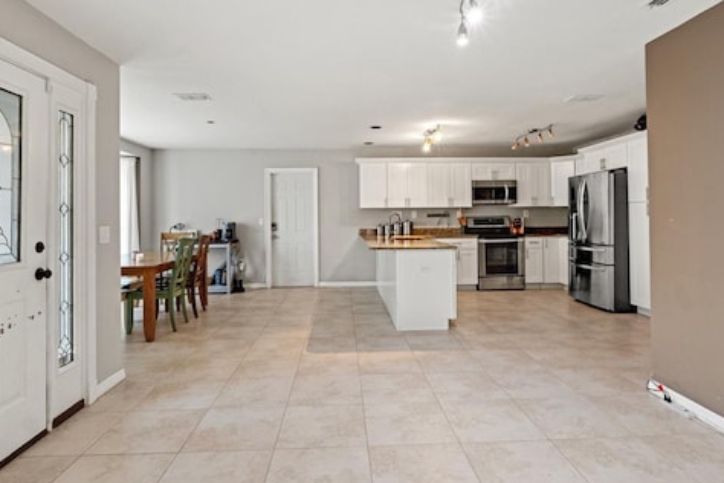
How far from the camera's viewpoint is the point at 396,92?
13.5 ft

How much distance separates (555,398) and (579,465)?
82 cm

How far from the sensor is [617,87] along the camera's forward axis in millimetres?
4068

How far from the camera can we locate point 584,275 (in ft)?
19.3

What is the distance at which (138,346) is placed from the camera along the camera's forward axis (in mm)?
4283

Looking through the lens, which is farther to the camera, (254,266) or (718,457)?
(254,266)

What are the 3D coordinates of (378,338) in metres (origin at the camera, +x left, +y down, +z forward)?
(-0.16, 0.94, 4.46)

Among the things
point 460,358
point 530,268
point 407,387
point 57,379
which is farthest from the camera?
point 530,268

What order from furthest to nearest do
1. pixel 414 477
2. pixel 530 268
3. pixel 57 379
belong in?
1. pixel 530 268
2. pixel 57 379
3. pixel 414 477

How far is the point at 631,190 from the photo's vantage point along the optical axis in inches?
202

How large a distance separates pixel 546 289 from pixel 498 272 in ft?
2.65

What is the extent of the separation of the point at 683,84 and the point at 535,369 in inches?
87.6

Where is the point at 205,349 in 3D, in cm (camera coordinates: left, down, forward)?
(144, 98, 417)

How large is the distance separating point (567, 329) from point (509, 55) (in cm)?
294

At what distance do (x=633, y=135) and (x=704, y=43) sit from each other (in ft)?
8.88

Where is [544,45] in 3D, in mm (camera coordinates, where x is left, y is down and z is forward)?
(-1264, -1364, 2993)

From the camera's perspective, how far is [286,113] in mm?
4948

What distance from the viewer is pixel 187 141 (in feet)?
21.8

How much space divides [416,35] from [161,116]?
3457mm

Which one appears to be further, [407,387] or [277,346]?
[277,346]

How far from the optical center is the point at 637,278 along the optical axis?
5.24m

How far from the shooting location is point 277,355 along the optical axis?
13.0 ft
